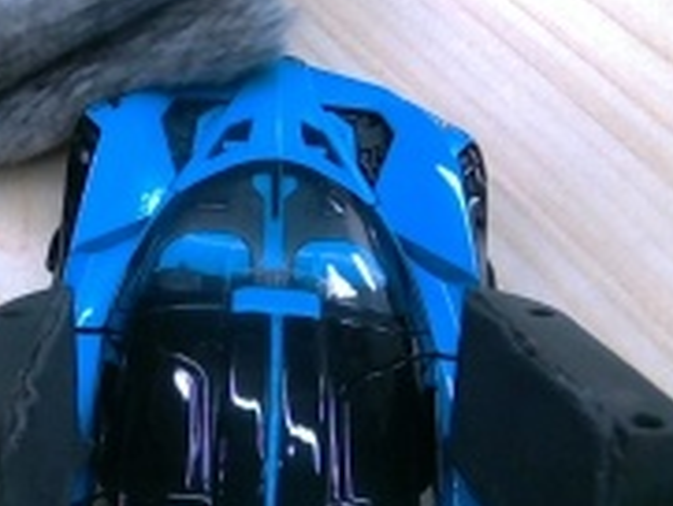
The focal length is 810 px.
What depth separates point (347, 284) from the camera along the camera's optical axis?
0.114 meters

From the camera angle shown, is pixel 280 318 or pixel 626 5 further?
pixel 626 5

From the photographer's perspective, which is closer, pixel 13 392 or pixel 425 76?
pixel 13 392

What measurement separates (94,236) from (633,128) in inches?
4.46

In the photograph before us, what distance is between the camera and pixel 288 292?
10.6 centimetres

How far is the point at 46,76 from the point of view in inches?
5.58

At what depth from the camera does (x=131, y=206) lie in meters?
0.122

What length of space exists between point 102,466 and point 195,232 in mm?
44

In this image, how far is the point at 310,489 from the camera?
9.2cm

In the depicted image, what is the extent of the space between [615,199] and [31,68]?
112 mm

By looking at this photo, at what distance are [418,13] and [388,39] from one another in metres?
0.011

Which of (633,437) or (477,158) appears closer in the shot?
(633,437)

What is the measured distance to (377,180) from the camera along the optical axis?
13.3 centimetres

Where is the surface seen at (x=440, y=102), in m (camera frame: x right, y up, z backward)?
(0.020, 0.030, -0.173)

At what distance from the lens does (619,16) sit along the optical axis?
19.3cm

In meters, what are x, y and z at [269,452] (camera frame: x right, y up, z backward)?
(-0.008, -0.023, -0.093)

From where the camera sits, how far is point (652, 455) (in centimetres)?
6.8

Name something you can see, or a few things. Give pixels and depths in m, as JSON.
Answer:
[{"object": "blue toy car", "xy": [273, 418], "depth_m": 0.095}]
